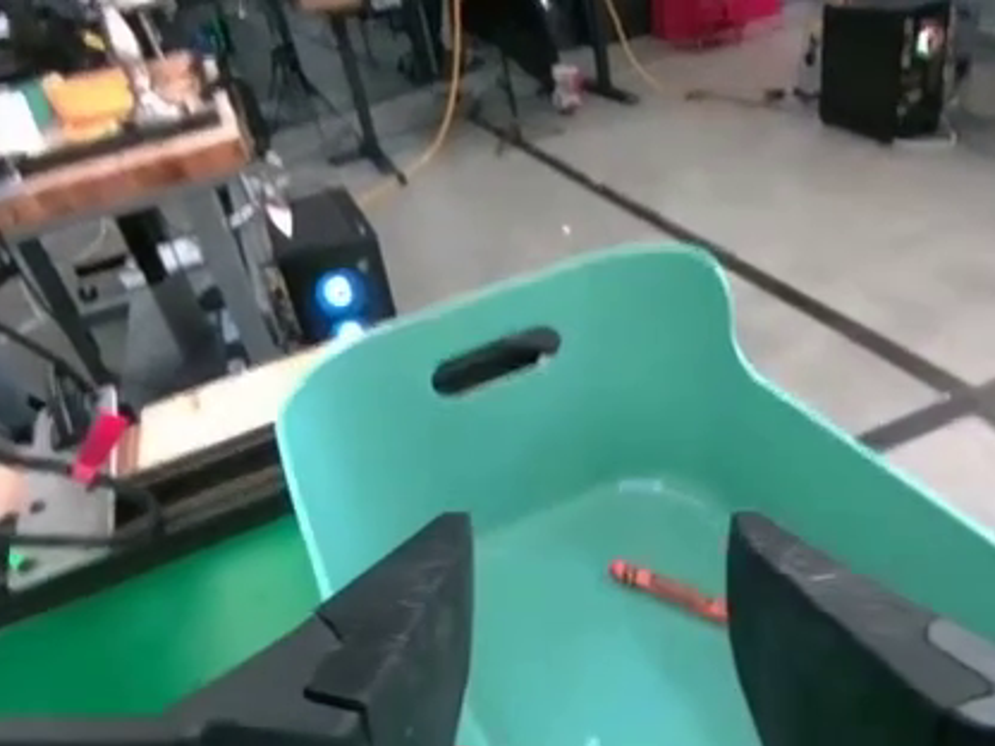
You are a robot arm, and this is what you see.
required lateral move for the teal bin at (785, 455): right
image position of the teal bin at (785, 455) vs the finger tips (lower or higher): higher
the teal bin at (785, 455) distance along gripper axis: 192mm
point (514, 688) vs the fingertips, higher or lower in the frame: lower
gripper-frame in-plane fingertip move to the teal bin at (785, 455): right 88mm; down 66mm
